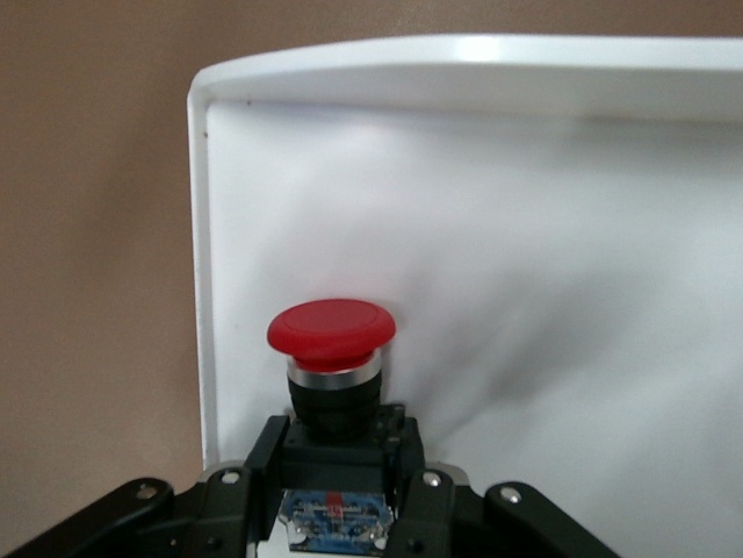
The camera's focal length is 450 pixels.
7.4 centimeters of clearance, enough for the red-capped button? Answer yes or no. Yes.
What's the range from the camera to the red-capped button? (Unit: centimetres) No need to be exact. 13 centimeters.
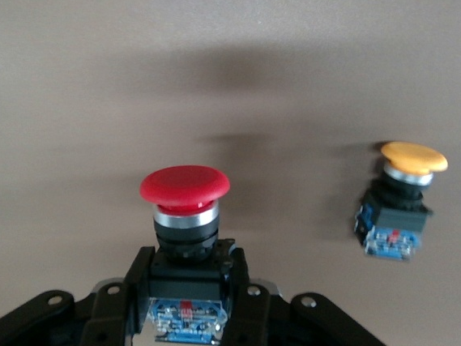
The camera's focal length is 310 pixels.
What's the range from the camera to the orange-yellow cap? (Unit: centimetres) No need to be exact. 20 centimeters.
